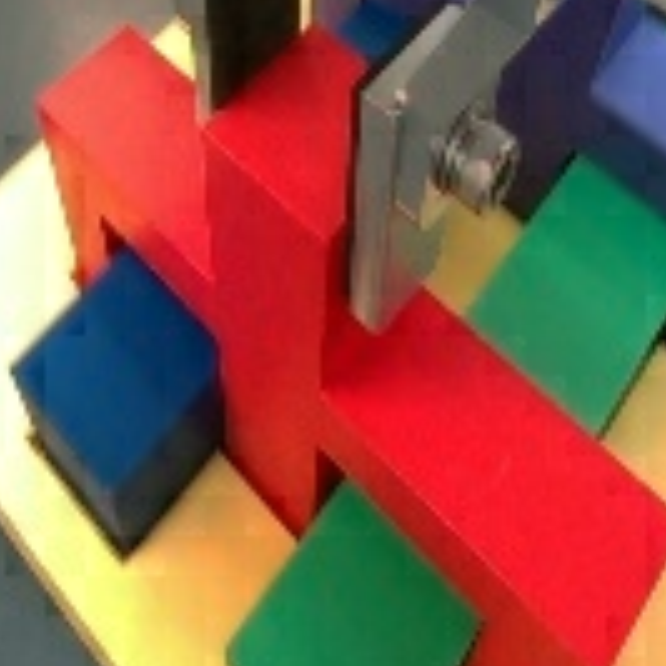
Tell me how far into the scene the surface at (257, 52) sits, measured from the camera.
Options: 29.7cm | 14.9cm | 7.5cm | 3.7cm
14.9cm
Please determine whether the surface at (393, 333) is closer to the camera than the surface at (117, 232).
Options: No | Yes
Yes
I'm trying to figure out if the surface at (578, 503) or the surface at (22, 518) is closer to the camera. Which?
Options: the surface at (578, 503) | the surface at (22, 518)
the surface at (578, 503)
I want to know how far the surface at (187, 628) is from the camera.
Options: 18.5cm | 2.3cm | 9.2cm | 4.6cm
18.5cm
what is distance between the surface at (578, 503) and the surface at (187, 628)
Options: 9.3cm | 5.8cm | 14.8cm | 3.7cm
9.3cm
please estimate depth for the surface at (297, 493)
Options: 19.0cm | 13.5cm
19.0cm
